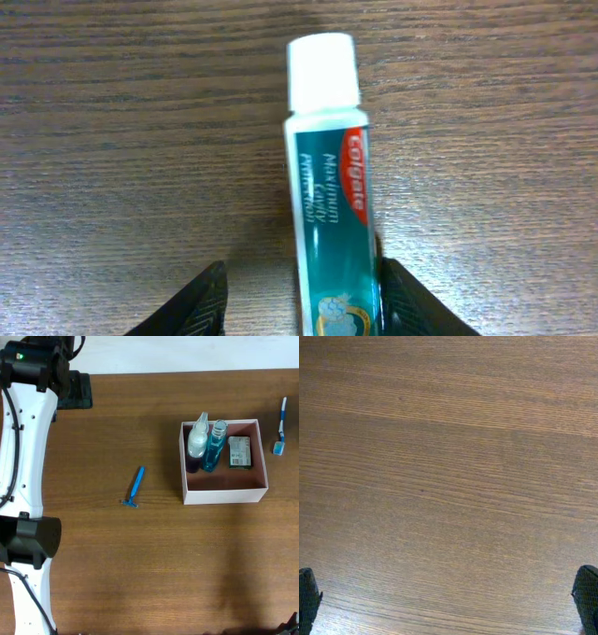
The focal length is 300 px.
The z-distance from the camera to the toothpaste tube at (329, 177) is 7.6 cm.
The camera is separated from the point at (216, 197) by 9.5 cm.
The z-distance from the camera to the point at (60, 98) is 9.0 cm.
